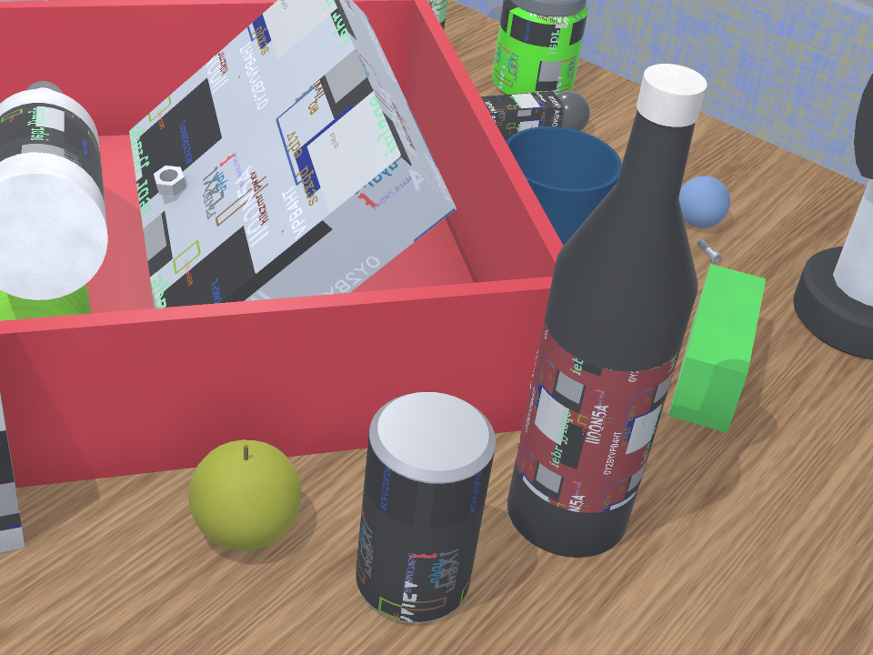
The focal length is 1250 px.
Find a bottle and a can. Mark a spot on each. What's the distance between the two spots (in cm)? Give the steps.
Bottle: at (611, 337), depth ≈ 64.3 cm
Can: at (423, 505), depth ≈ 63.7 cm
Offset across the image ≈ 12.9 cm
Depth offset = 64.3 − 63.7 = 0.6 cm
Distance = √(offset across the image² + depth offset²) = √(12.9² + 0.6²) = 12.9 cm
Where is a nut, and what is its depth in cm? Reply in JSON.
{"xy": [168, 176], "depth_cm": 88.0}
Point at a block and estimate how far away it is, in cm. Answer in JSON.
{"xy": [718, 348], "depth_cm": 83.4}
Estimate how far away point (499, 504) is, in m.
0.779
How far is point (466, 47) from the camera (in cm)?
124.6
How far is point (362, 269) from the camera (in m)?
0.789
